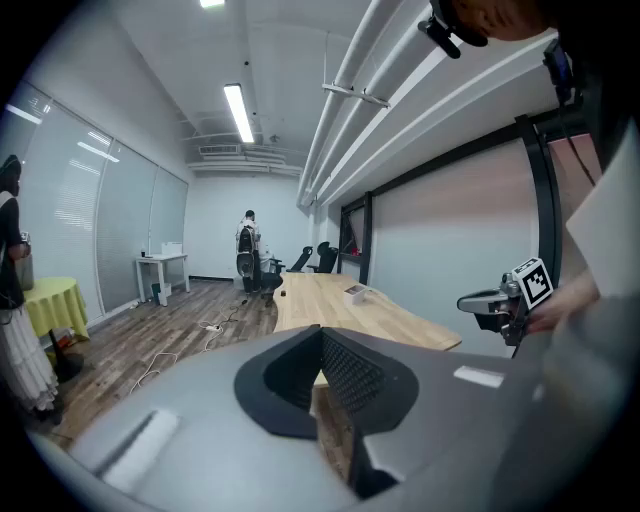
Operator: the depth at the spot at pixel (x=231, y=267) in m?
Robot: 3.42 metres
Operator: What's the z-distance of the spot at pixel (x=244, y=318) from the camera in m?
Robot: 1.96 metres
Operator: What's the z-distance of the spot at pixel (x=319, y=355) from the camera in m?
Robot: 0.10 metres
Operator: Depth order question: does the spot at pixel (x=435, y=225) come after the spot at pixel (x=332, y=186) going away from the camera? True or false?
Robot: false
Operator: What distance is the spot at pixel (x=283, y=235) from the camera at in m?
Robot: 3.68 metres
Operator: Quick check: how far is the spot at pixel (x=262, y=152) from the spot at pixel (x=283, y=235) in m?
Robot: 2.06 metres
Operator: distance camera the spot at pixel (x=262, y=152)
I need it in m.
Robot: 2.99 metres
